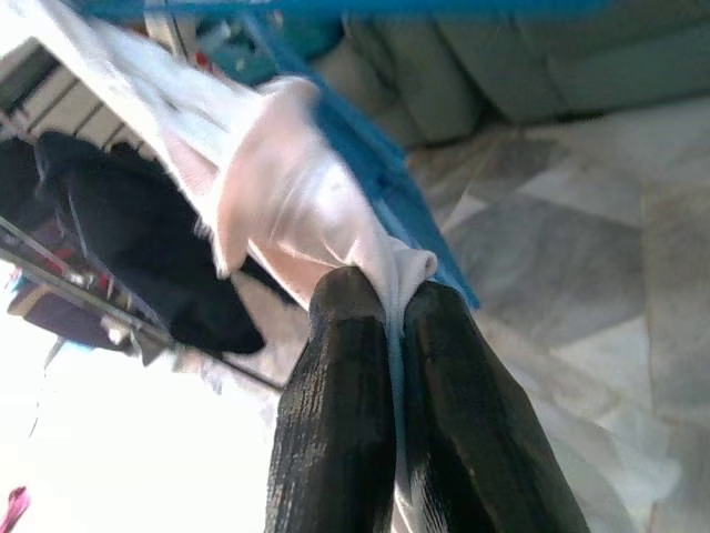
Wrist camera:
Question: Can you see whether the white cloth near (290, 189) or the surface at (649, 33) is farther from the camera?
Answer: the surface at (649, 33)

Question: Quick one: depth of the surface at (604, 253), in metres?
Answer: 0.862 metres

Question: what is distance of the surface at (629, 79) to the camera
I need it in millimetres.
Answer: 907 millimetres

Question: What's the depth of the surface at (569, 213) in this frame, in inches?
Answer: 37.6 inches

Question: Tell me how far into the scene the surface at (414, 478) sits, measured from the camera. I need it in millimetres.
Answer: 68 millimetres

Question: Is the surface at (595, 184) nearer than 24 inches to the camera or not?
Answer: nope

